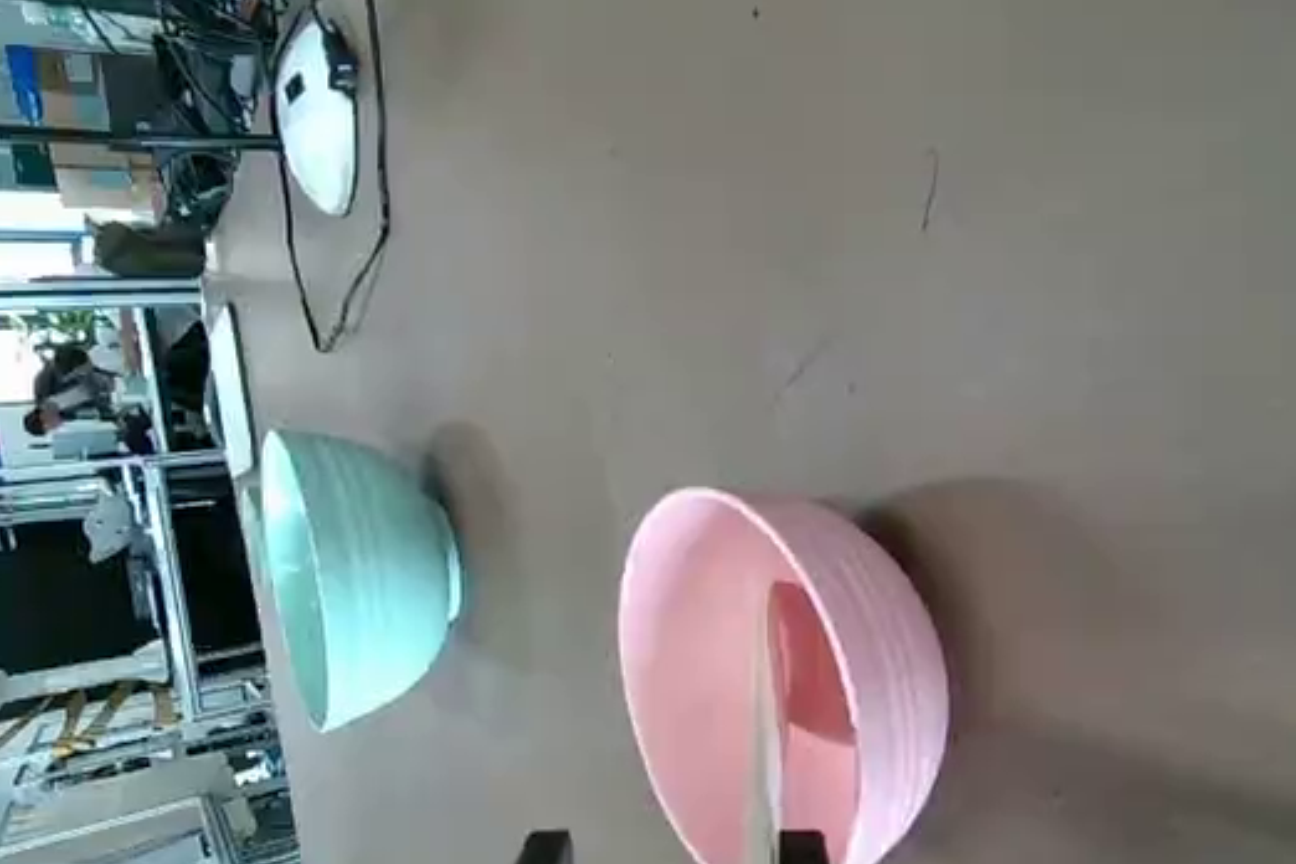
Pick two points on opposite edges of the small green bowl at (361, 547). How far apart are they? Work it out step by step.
Physical span: about 16.6 cm
Opposite edges: (333, 437), (395, 695)
Apparent span = sqrt((395 - 333)^2 + (695 - 437)^2) = 265 px
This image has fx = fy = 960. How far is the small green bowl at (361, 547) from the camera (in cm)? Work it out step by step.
Depth = focal length * physical span / apparent span = 960 * 16.6 / 265 = 60.1 cm
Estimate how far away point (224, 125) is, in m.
1.152
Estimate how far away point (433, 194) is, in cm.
58.2
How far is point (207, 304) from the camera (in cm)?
159.2
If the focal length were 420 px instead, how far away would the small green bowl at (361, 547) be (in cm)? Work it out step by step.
Depth = focal length * physical span / apparent span = 420 * 16.6 / 265 = 26.3 cm
